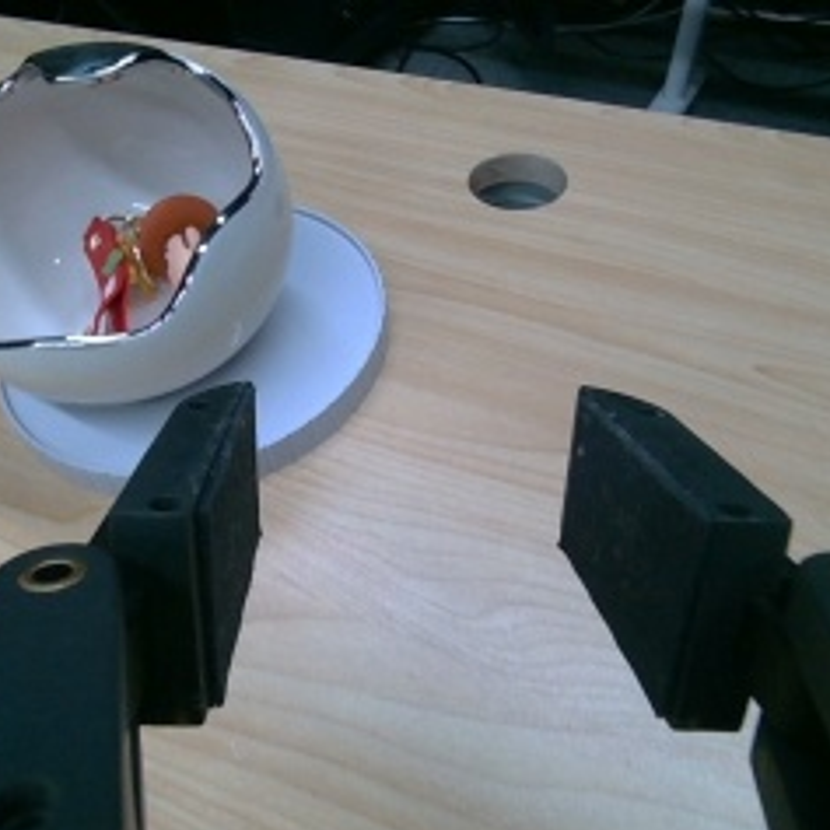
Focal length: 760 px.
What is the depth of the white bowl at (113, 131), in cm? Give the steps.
Physical size ≈ 13.3 cm
Opposite edges: (2, 80), (202, 372)
Size in pixels = √((202 − 2)² + (372 − 80)²) = 354 px
Distance from the camera = focal length × physical size ÷ size in pixels = 760 × 13.3 ÷ 354 = 28.6 cm
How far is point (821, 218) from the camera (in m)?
0.35
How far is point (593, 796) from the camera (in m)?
0.21
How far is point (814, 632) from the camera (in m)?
0.07
